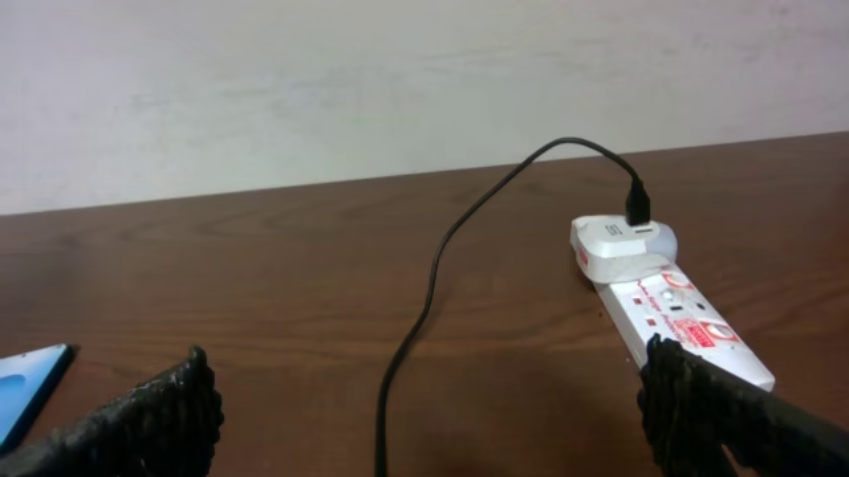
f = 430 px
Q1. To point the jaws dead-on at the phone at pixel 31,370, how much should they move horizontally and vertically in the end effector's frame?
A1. Go 0.322 m to the left and 0.175 m down.

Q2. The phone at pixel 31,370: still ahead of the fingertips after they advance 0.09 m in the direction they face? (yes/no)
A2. Yes.

